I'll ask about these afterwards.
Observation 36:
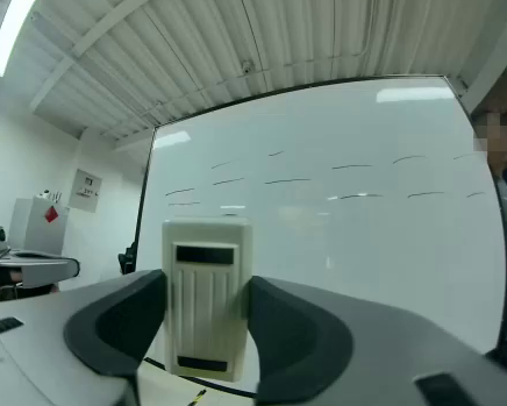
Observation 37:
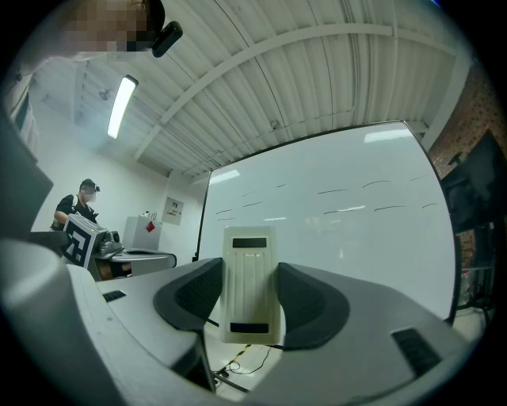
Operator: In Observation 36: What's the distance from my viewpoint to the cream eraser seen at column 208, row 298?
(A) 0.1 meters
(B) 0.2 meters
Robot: (A)
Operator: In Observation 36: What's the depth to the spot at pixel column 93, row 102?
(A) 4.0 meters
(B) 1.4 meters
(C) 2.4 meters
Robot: (B)
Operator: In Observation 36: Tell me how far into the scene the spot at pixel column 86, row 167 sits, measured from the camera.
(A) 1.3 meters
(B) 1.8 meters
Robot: (B)
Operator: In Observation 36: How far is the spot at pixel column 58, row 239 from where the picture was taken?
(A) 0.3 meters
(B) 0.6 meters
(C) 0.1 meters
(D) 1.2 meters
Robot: (D)
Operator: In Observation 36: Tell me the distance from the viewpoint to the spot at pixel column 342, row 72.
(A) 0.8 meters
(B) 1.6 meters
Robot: (B)
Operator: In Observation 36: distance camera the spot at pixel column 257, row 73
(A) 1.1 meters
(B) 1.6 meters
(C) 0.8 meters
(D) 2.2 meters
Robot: (B)
